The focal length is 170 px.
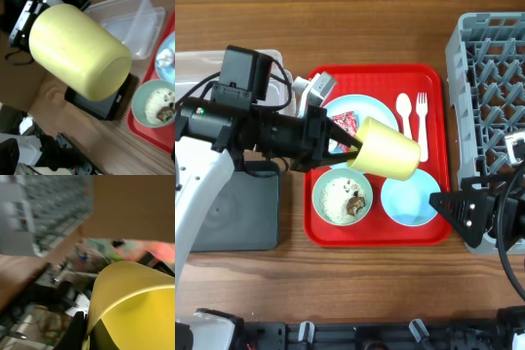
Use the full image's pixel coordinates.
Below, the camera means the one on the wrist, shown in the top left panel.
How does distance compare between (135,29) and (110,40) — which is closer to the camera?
(110,40)

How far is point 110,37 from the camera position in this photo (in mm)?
138

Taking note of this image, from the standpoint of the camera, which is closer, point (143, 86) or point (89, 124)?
point (143, 86)

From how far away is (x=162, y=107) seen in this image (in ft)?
1.297

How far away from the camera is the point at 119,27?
0.642 meters

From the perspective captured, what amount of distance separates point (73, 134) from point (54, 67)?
52.4 cm

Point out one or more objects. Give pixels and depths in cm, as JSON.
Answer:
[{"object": "tissue wad", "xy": [164, 57], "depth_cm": 41.3}]

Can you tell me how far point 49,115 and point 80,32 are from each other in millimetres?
710

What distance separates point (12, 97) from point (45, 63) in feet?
2.807

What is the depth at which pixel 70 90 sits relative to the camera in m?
0.697

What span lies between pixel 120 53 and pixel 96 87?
0.034 meters

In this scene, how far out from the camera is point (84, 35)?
13.3 centimetres

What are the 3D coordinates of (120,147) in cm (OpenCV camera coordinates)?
(9.3, 16.8, 46.0)

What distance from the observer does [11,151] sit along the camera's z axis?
89 millimetres

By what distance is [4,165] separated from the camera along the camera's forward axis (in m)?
0.083

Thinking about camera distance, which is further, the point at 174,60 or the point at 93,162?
the point at 93,162

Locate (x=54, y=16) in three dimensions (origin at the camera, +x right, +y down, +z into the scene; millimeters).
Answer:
(-28, -61, 142)

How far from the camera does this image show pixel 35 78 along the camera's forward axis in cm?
96.5
